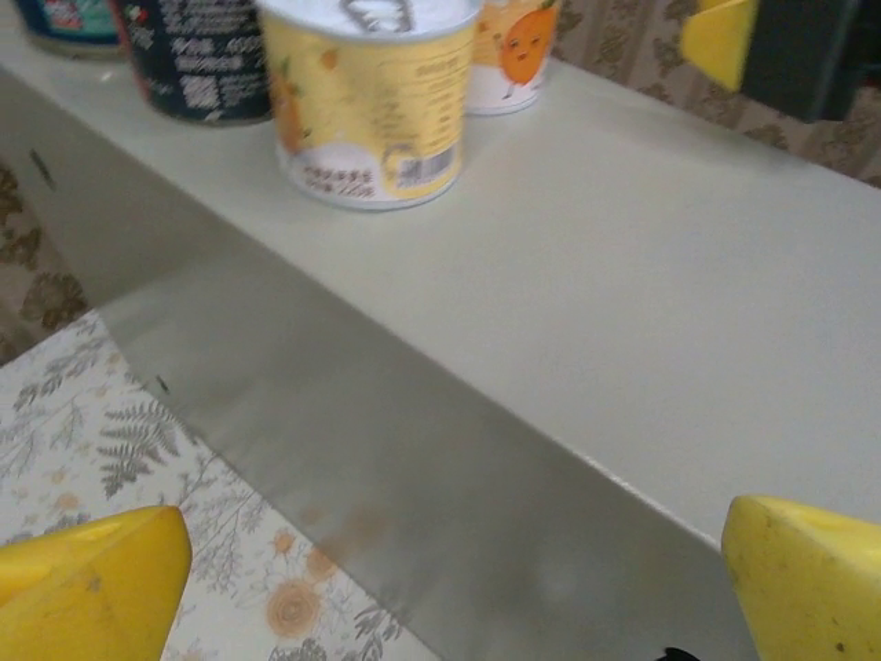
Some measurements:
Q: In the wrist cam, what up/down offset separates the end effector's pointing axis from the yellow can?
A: 6.2 cm up
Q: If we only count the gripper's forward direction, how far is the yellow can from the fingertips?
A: 12.1 cm
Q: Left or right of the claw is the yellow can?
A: Left
